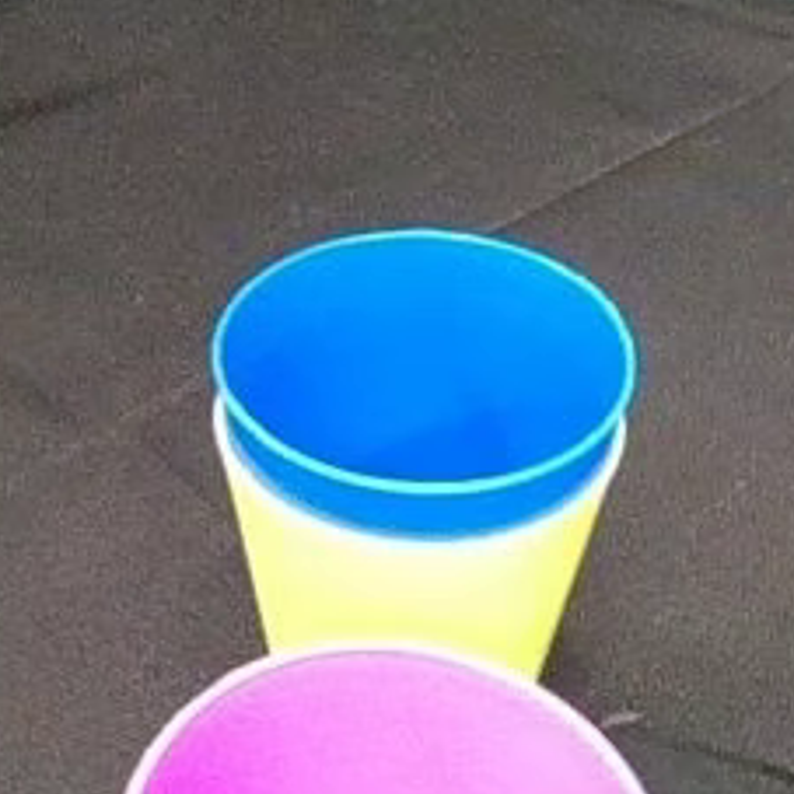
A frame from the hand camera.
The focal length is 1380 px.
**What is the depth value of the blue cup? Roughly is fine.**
approximately 24 cm

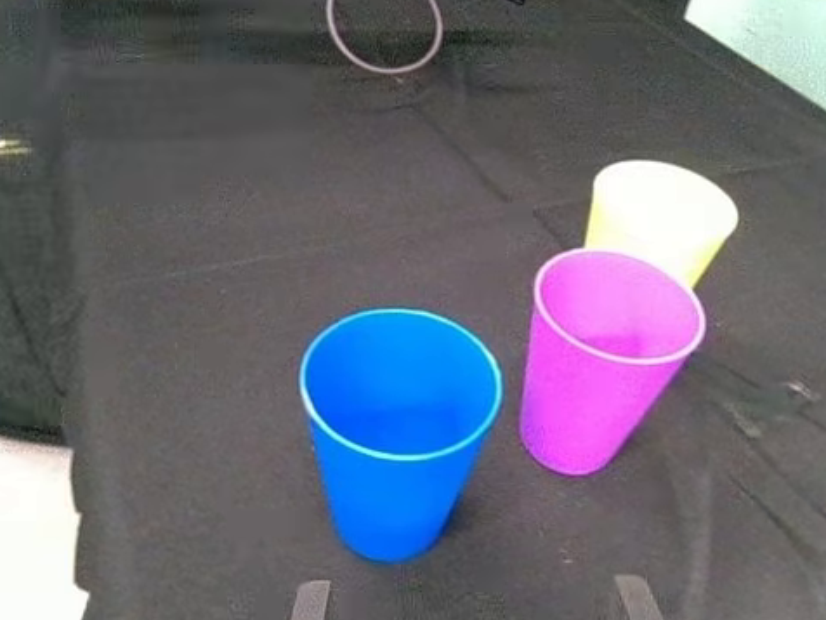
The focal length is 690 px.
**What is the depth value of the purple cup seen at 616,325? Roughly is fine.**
approximately 29 cm

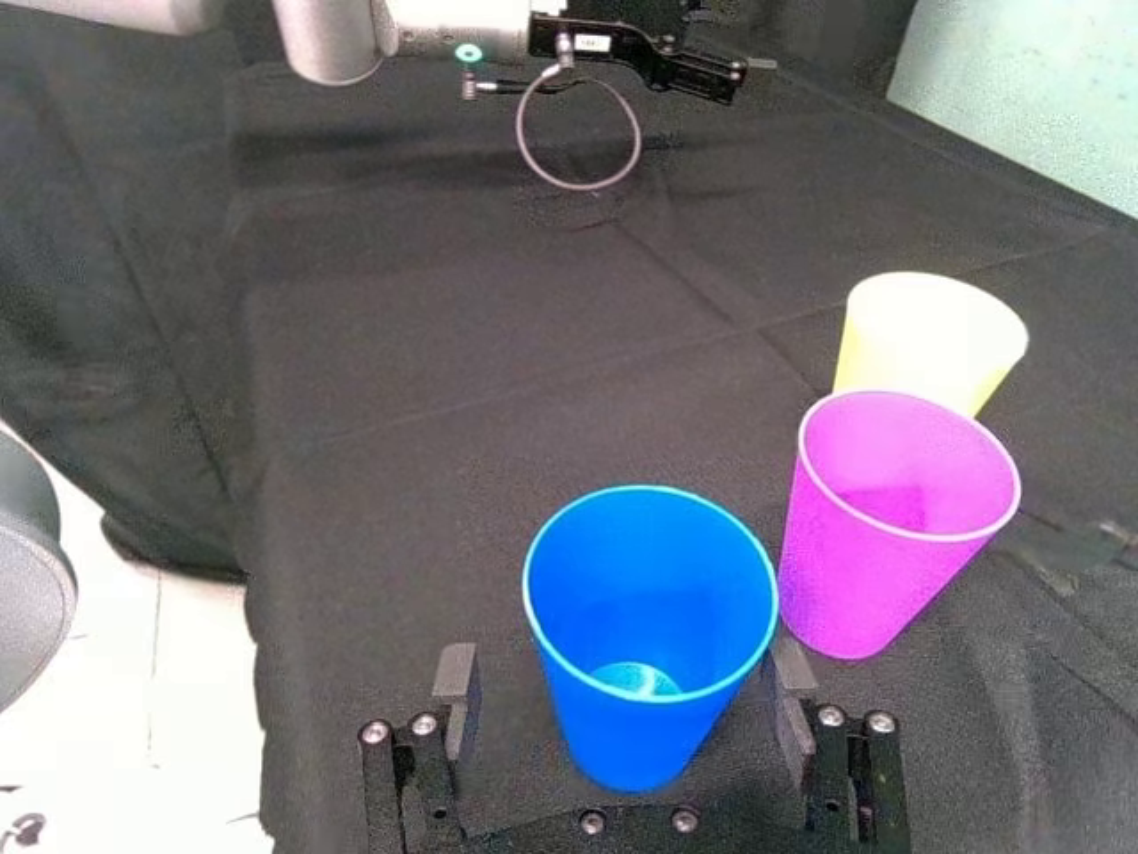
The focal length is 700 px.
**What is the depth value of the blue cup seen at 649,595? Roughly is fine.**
approximately 22 cm

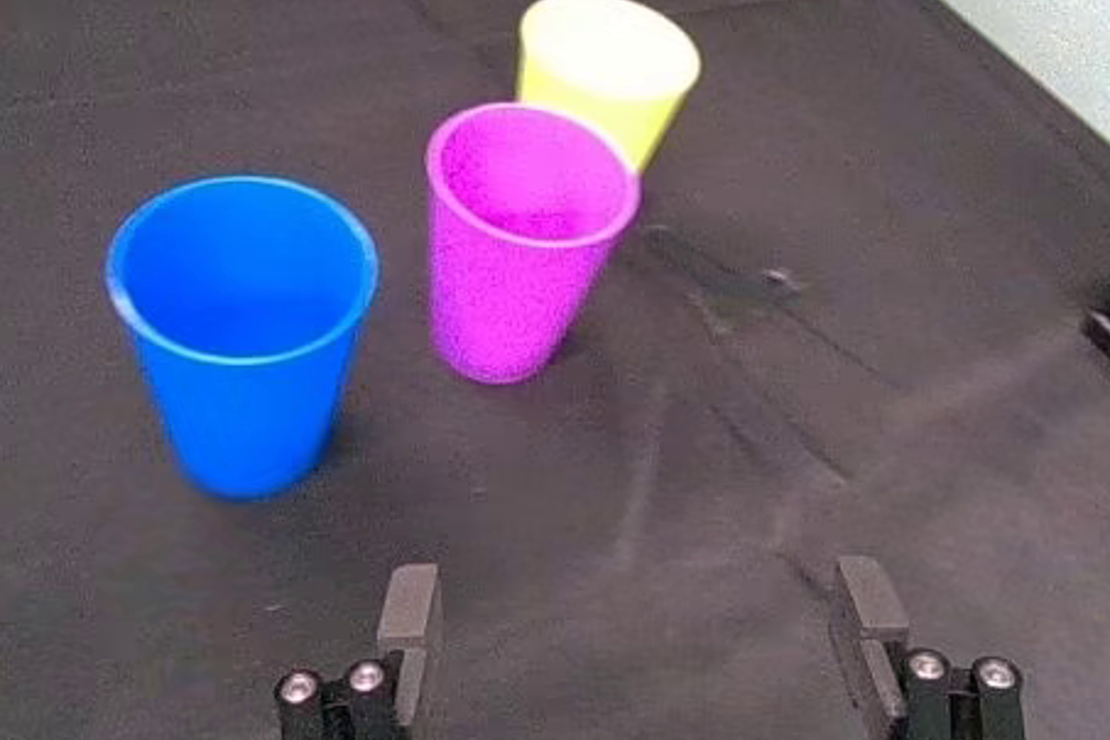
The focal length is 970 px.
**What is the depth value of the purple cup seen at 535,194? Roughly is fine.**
approximately 34 cm

